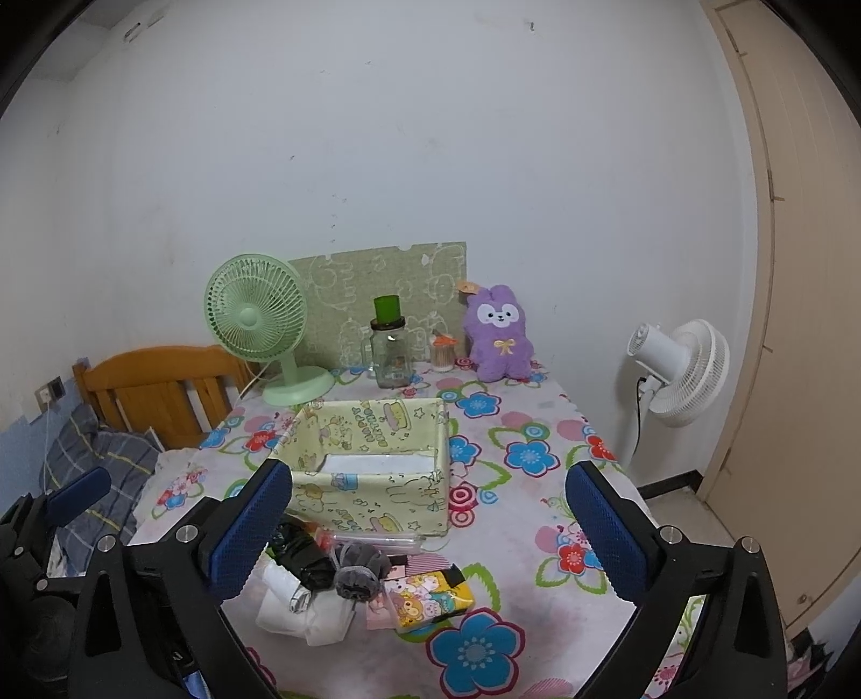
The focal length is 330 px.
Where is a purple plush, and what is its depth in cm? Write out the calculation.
Pixel: (494, 321)
Endpoints: (471, 340), (524, 329)
Size in the image = √((524 - 471)² + (340 - 329)²) = 54 px
True size ≈ 11.8 cm
Distance = focal length × true size / size in the image = 330 × 11.8 / 54 = 72.1 cm
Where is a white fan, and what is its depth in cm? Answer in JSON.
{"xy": [686, 362], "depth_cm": 62.4}
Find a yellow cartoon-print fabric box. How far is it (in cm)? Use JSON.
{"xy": [363, 501], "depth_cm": 31.7}
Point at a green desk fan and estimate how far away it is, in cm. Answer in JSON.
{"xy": [255, 301], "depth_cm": 52.6}
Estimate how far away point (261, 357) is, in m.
0.589
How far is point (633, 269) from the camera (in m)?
0.741
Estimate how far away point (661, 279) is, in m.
0.750
